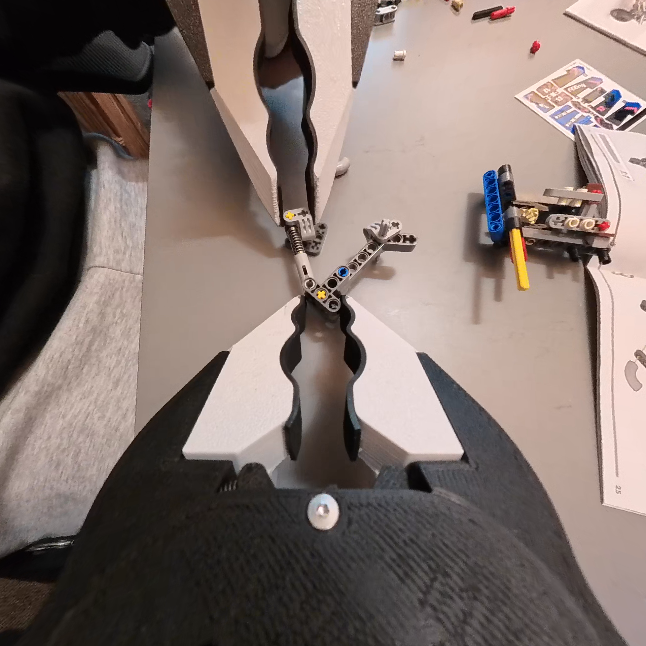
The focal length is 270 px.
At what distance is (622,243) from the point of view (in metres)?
0.17

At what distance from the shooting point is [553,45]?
246 mm

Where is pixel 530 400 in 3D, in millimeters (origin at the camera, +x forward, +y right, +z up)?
(148, 113, -42)

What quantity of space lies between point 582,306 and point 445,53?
0.24 metres

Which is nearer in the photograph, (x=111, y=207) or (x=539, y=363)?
(x=539, y=363)

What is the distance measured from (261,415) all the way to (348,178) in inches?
7.11

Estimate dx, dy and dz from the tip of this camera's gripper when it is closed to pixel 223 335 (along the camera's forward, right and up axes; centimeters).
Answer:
(0.3, -5.7, -2.2)

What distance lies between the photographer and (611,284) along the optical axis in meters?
0.17

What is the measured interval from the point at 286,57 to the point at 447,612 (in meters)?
0.24

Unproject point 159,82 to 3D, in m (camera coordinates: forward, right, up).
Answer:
(0.221, -0.134, 0.196)

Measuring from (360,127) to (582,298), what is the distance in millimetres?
195

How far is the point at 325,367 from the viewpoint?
0.15 meters

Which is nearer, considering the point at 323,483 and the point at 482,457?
the point at 482,457

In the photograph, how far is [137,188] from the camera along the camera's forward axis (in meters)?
0.27

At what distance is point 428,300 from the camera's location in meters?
0.17

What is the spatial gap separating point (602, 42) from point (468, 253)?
277 millimetres

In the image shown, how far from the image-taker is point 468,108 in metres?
0.22

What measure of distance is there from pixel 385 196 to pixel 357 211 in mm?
24

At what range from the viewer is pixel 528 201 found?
0.578ft

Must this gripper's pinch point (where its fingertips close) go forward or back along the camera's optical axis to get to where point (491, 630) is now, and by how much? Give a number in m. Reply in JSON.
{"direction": "back", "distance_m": 0.115}

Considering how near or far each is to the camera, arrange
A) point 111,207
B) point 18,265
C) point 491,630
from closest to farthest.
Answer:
point 491,630
point 18,265
point 111,207

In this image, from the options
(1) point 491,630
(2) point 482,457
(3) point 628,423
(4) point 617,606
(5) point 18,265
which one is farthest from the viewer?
(5) point 18,265

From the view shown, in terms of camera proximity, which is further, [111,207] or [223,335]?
[111,207]

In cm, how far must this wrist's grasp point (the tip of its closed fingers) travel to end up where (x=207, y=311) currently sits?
6.9

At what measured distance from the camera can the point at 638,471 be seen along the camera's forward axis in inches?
5.36

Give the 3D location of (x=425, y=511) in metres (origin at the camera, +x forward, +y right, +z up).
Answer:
(0.050, 0.019, -0.035)

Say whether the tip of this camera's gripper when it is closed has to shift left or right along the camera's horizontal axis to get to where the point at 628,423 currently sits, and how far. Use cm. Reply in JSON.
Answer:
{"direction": "right", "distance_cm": 16.1}
